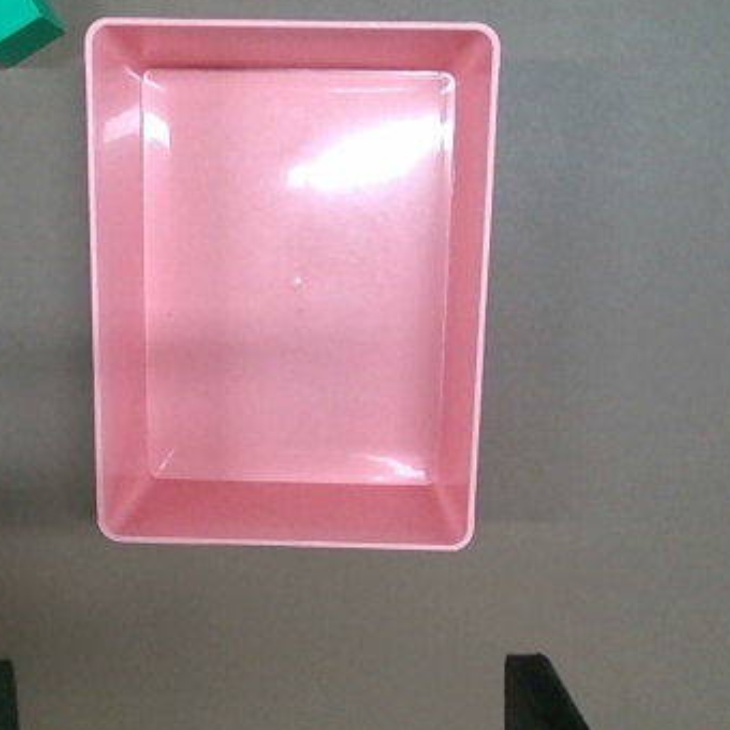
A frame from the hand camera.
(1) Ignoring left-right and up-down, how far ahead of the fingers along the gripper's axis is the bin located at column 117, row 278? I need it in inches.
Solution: 15.5 in
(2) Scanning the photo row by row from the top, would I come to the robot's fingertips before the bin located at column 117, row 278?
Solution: nope
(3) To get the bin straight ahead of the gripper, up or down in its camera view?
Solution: up
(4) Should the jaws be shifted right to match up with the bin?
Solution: nope
